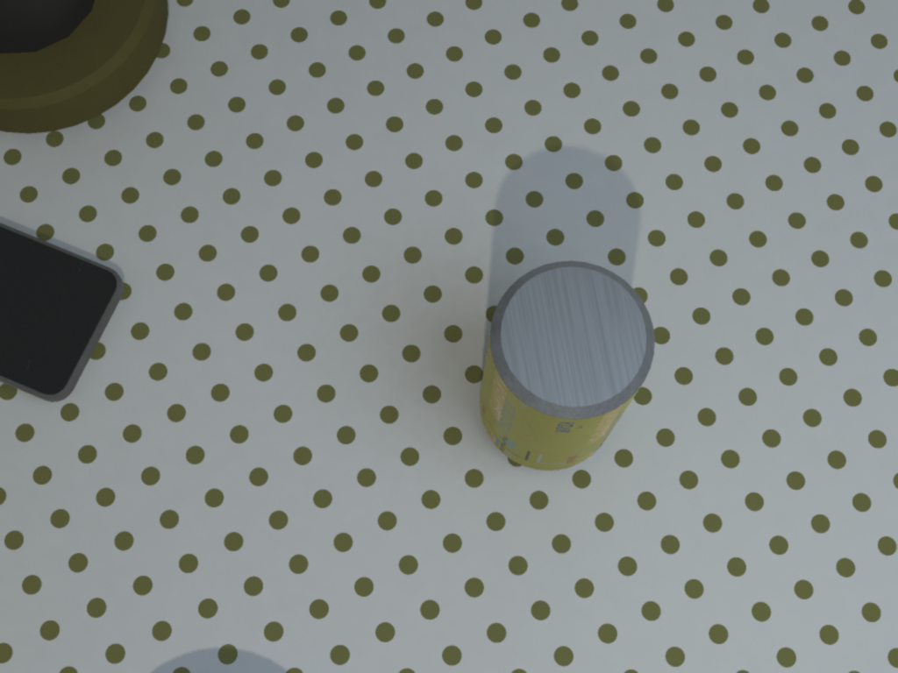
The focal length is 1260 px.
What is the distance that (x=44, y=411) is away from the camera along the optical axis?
61.3cm

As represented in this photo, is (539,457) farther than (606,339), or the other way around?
(539,457)

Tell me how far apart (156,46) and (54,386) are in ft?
0.612

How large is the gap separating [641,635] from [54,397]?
11.87 inches

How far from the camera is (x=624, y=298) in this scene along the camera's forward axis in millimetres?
504

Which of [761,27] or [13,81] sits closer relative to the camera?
[13,81]

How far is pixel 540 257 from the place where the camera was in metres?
0.639

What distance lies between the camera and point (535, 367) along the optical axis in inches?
19.52

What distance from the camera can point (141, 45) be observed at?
2.098ft

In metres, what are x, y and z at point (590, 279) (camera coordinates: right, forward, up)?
(0.057, 0.506, 0.023)

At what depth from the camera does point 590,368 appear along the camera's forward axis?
49.6 cm

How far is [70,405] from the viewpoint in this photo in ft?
2.014

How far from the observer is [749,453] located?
0.612m

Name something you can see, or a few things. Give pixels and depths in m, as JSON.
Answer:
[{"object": "can", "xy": [563, 363], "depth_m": 0.497}]

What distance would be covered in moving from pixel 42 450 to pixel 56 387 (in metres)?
0.031

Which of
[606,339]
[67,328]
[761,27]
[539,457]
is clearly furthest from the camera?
[761,27]

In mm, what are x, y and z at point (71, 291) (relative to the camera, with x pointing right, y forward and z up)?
(-186, 621, 22)

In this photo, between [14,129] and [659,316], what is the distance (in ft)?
1.124
